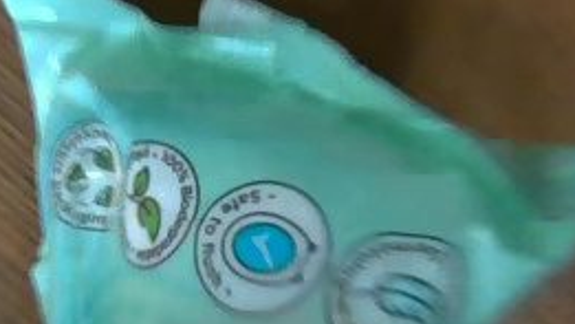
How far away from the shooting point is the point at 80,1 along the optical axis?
0.313ft

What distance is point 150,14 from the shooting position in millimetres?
114

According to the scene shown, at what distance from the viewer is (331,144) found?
0.258 ft

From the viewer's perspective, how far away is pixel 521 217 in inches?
2.81

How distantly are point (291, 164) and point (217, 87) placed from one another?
0.014 m

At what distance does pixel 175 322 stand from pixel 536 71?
77 mm

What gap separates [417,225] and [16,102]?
0.071 metres

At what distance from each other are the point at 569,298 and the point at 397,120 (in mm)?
72

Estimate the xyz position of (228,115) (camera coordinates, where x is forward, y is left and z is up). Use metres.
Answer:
(0.082, 0.007, 0.005)

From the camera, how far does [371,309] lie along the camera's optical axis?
0.073m

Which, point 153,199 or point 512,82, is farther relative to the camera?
point 512,82

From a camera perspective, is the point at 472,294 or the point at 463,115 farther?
the point at 463,115

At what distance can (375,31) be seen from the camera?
119 mm

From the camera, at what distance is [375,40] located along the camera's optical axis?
119 millimetres

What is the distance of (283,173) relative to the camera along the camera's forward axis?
3.07 inches

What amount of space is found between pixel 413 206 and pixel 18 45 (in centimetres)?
7.1

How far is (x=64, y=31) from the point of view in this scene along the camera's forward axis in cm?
9.6

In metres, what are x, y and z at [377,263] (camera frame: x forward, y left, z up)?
(0.073, -0.009, -0.010)

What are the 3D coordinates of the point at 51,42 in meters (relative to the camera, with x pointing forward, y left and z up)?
(0.098, 0.032, 0.016)
